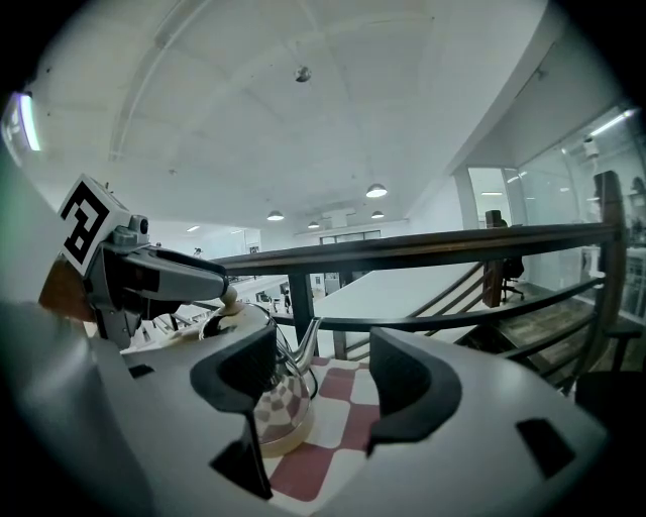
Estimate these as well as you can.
The camera sees the spot at pixel (359,128) at a depth of 8.5 feet.
Between the spot at pixel (198,157) and the spot at pixel (336,173), the one lying at greater depth is the spot at pixel (336,173).
Straight-line distance, the spot at pixel (365,287) to the spot at pixel (198,157): 14.7 feet.
Depth comparison of the spot at pixel (365,287) and the spot at pixel (293,376): the farther is the spot at pixel (365,287).
Along the camera's viewing axis, the spot at pixel (286,178) is 13.8 feet out.
The segment joining the spot at pixel (459,207) and the spot at pixel (293,376) has a length of 10.7 feet.
Looking through the camera, the spot at pixel (459,207) is about 6.9 feet away.
